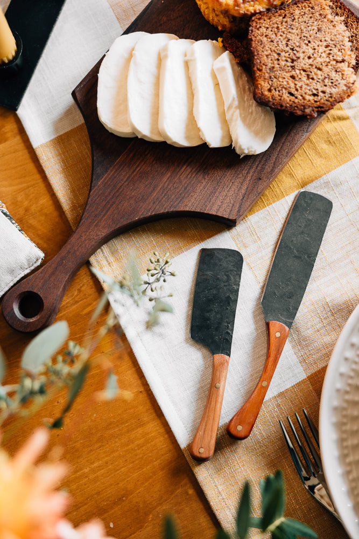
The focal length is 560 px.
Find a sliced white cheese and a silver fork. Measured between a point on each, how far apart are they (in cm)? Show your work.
Sliced white cheese: pixel (145, 86), depth ≈ 45.6 cm
Silver fork: pixel (312, 468), depth ≈ 42.9 cm
Gap in the image plane ≈ 32.5 cm
Depth gap = 45.6 - 42.9 = 2.7 cm
Straight-line distance = √(gap in the image plane² + depth gap²) = √(32.5² + 2.7²) = 32.6 cm
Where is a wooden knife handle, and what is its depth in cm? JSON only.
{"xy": [261, 389], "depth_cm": 44.3}
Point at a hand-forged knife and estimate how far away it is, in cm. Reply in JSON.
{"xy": [285, 292], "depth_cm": 46.5}
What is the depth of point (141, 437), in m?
0.452
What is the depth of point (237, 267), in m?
0.469
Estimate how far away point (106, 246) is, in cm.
47.9
